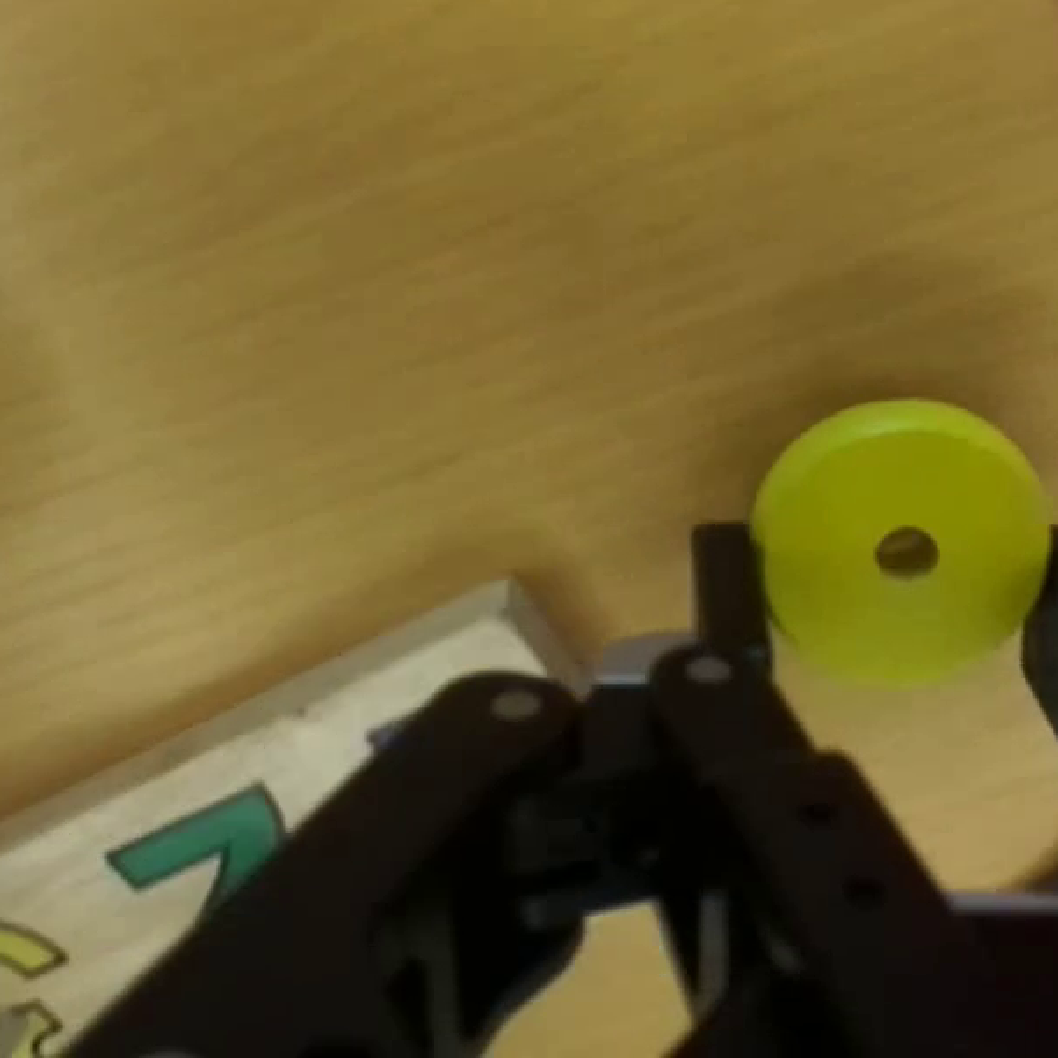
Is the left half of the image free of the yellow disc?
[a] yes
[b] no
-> [a] yes
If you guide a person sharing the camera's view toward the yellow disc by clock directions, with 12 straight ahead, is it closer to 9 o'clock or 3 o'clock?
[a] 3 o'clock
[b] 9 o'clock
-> [a] 3 o'clock
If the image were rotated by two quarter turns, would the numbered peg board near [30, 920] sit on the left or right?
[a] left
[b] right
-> [b] right
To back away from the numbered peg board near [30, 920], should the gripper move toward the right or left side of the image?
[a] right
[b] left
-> [a] right
